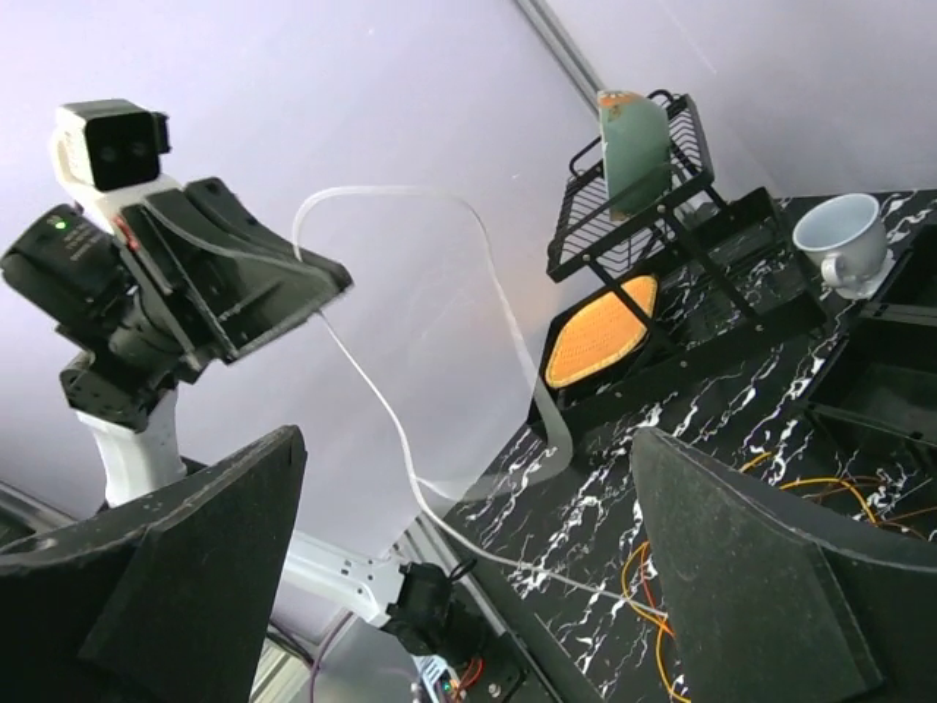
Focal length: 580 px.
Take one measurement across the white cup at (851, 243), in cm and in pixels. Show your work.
Physical span ≈ 7.6 cm
Endpoints: (820, 268), (881, 221)
Span in pixels = √((881 - 820)² + (268 - 221)²) = 77 px
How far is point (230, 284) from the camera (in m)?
0.31
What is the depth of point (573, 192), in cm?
83.9
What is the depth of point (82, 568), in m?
0.06
